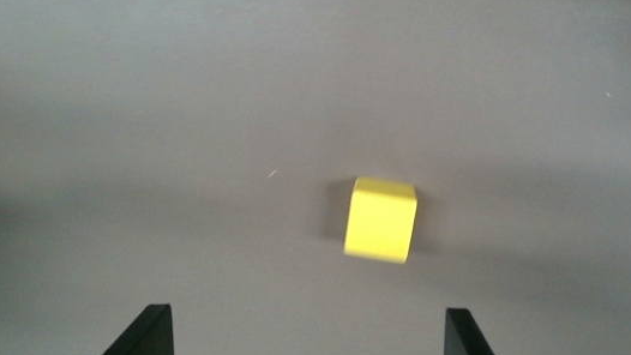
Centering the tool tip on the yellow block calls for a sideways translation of 0.042 metres to the right.
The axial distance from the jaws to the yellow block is 0.196 metres.
